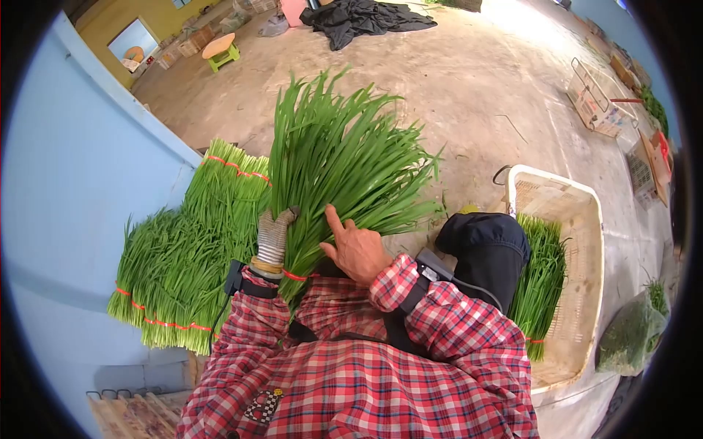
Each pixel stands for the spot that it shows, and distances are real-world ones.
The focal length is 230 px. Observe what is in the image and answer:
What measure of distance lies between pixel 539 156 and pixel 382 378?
126.9 cm

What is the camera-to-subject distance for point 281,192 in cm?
37.6

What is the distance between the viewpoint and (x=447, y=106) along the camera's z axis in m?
1.08

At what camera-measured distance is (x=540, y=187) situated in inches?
21.74

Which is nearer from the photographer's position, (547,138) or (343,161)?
(343,161)

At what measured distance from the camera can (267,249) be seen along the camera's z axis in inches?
14.25

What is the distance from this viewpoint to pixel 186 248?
0.66 metres

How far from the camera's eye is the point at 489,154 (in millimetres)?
929

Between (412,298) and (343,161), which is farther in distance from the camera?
(343,161)

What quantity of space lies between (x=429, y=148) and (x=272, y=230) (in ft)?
2.80

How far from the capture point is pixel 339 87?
47.67 inches

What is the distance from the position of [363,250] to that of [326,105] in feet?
0.80

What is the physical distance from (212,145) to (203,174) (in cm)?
14.3

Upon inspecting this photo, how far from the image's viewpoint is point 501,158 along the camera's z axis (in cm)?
90.8

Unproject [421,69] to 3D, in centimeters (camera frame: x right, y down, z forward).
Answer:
(50.4, -91.3, 123.4)

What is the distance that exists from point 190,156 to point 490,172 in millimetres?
1450

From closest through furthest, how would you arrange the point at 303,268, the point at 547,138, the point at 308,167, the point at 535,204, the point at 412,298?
the point at 412,298 → the point at 308,167 → the point at 303,268 → the point at 535,204 → the point at 547,138

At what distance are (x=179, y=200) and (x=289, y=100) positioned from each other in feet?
2.88

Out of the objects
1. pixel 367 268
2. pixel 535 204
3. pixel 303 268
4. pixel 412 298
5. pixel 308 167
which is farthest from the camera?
pixel 535 204

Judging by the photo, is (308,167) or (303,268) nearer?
(308,167)

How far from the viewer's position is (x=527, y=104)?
3.283 feet

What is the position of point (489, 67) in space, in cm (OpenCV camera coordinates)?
(106.0, -103.0, 117.1)

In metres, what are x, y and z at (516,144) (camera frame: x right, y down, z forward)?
(0.913, -0.335, 0.915)
